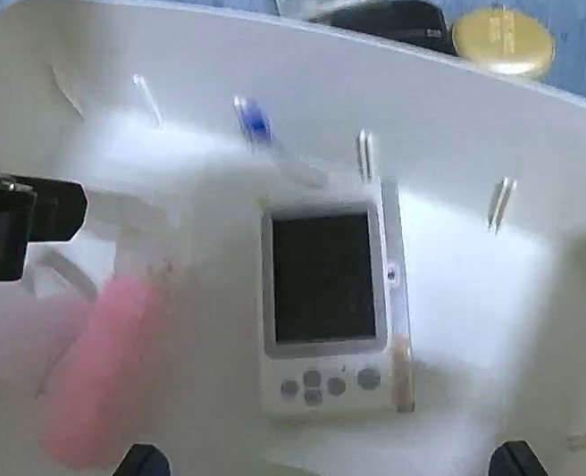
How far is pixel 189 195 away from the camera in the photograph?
259mm

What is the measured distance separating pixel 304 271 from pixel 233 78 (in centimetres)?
8.6

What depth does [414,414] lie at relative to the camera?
0.199m

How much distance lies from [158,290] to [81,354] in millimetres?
46

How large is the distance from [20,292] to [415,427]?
0.166 meters

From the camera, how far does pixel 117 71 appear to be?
10.03 inches

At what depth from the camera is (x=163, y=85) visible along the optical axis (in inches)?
9.83

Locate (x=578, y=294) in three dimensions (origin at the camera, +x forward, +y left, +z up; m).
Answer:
(0.205, -0.117, -0.021)

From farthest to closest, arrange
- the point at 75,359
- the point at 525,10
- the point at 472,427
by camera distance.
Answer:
the point at 525,10, the point at 75,359, the point at 472,427

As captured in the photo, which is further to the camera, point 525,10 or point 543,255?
point 525,10

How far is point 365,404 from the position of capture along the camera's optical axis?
0.592ft

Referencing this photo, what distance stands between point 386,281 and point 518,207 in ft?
0.205

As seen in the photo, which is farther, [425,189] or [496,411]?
[425,189]

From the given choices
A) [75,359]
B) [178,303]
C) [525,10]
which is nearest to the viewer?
[75,359]

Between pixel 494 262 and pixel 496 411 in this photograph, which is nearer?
pixel 496 411

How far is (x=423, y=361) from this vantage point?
0.207 metres

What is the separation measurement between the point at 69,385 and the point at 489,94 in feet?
0.634

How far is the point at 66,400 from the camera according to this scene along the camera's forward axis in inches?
8.18

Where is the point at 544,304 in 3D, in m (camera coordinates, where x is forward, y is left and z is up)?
(0.206, -0.102, -0.025)

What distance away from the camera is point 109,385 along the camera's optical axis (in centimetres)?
20.8

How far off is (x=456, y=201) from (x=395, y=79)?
2.67 inches

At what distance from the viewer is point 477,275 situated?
0.713ft

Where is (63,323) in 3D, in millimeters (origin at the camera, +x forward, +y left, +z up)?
(218, 98, -34)
